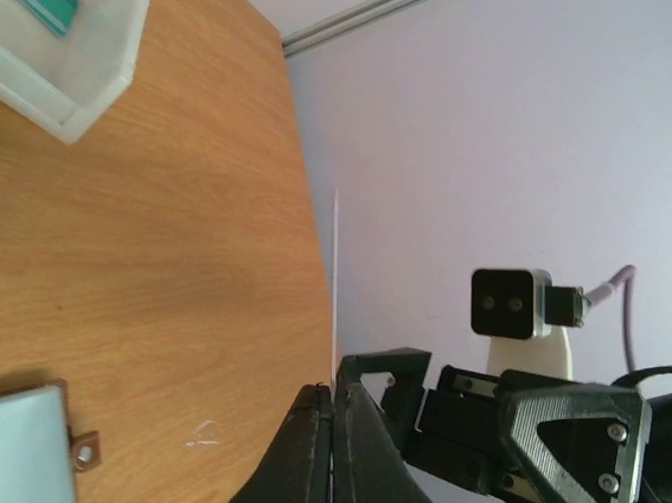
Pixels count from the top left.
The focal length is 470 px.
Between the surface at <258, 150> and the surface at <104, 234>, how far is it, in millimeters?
332

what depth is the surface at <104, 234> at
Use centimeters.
38.8

